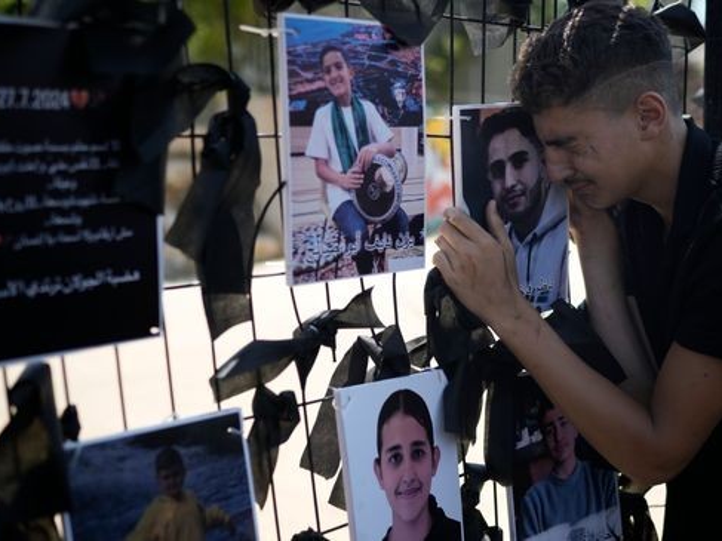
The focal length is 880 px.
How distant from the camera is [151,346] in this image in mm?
4353

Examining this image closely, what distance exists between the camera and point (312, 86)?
0.82 m

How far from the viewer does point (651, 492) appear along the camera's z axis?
226 centimetres

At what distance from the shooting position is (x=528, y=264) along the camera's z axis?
1.02 m

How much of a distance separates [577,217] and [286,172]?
0.45 meters

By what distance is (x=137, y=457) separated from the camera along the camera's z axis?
2.53ft

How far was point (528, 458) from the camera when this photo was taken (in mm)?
1040

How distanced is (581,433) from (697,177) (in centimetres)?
32

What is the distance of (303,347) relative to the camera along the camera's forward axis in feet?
2.82

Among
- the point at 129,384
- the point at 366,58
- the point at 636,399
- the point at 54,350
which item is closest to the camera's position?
the point at 54,350

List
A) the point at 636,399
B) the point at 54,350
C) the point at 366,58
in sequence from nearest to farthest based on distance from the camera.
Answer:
the point at 54,350 < the point at 366,58 < the point at 636,399

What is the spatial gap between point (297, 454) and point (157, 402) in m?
0.75

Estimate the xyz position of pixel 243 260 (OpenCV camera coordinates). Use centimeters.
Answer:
(-11, -1, 82)

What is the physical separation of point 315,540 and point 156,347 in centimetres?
359

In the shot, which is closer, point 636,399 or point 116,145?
point 116,145

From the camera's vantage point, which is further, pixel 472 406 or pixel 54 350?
pixel 472 406

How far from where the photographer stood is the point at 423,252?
94cm

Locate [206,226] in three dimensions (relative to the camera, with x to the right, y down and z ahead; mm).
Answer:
(-137, -40, 786)

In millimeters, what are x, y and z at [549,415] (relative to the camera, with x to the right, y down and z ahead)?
(227, 175, 1057)

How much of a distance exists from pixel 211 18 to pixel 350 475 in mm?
2660

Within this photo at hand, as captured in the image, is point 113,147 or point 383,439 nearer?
point 113,147

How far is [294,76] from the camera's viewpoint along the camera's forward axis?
2.64 feet

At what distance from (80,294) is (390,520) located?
0.41m
